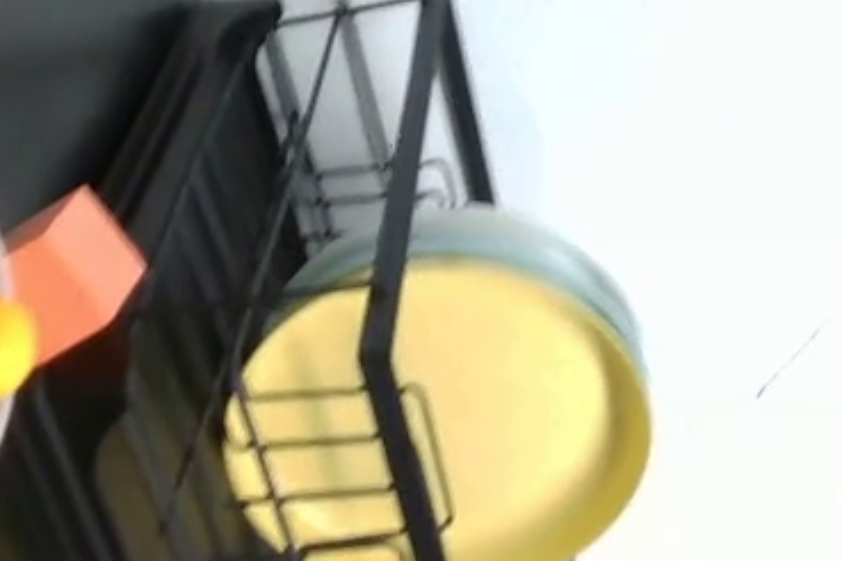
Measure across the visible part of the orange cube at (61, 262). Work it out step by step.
Physical size ≈ 4.2 cm
Endpoints: (34, 219), (102, 327)
Size in the image = √((102 - 34)² + (327 - 219)²) = 128 px
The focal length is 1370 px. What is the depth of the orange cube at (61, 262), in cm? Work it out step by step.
Distance from the camera = focal length · physical size / size in the image = 1370 · 4.2 / 128 = 45.0 cm
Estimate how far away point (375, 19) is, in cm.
71.4
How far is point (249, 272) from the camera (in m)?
0.660
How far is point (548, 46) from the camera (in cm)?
71.7
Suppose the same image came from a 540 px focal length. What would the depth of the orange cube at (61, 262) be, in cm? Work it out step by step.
Distance from the camera = focal length · physical size / size in the image = 540 · 4.2 / 128 = 17.7 cm
